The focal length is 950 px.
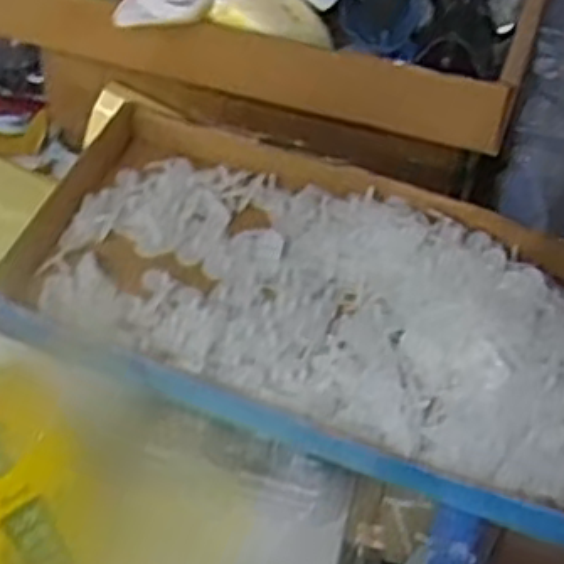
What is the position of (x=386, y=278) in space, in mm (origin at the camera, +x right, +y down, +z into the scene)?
(65, -2, 585)

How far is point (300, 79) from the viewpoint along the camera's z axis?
600 millimetres

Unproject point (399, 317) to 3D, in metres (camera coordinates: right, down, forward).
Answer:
(0.070, 0.021, 0.562)

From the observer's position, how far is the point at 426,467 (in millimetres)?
500

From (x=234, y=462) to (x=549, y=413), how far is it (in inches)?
7.56

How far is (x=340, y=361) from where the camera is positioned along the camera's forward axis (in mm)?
548

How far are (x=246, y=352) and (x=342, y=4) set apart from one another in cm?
23.2

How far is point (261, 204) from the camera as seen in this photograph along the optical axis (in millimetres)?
633

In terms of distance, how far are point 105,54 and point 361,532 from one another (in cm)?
36.2

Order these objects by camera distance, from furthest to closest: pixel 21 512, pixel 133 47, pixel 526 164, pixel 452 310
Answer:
pixel 526 164 → pixel 133 47 → pixel 452 310 → pixel 21 512

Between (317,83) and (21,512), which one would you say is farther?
(317,83)

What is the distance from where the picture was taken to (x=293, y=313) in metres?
0.573

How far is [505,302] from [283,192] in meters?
0.167

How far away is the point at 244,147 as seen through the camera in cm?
64.1

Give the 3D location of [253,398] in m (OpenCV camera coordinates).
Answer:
(-0.016, 0.063, 0.518)

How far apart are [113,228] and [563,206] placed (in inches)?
12.98

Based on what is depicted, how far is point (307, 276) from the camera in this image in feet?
1.934

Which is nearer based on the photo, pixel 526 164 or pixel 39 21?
pixel 39 21

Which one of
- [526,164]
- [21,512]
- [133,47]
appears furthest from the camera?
[526,164]

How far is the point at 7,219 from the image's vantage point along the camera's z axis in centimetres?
70.3

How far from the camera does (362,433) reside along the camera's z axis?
0.519m

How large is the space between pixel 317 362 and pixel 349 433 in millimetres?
52
